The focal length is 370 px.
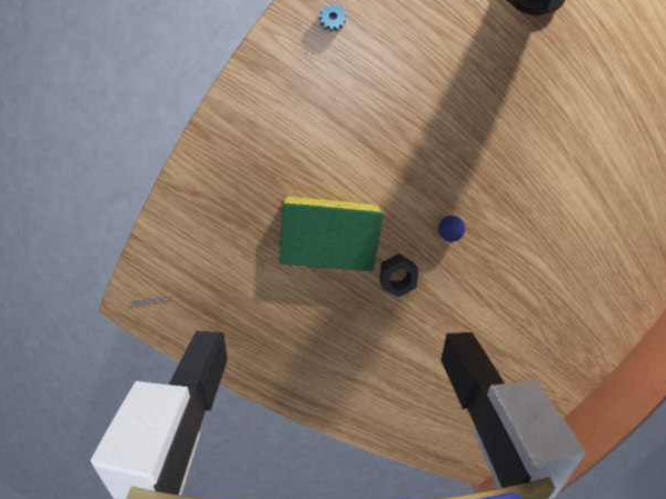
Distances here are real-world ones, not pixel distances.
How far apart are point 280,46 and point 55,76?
1328 mm

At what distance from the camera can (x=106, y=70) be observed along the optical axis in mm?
1044

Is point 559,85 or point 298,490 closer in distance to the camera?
point 559,85

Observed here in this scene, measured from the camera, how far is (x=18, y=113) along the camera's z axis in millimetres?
1052

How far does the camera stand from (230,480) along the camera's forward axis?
1.935m

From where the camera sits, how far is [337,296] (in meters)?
0.419

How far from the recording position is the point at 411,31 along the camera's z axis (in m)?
0.311

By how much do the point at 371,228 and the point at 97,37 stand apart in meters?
1.328

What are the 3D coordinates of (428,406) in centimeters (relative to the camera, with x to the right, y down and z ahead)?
(14.3, 23.3, 50.1)

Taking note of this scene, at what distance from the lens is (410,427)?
0.518 meters

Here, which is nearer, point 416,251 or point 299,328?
point 416,251

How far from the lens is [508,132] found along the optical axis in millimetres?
354

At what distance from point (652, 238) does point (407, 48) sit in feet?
1.517

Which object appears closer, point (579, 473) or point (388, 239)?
point (388, 239)

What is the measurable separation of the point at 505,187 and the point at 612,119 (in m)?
0.184

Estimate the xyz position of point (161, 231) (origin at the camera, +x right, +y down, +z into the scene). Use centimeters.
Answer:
(-18.9, -2.0, 37.7)

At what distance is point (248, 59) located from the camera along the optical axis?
12.40 inches
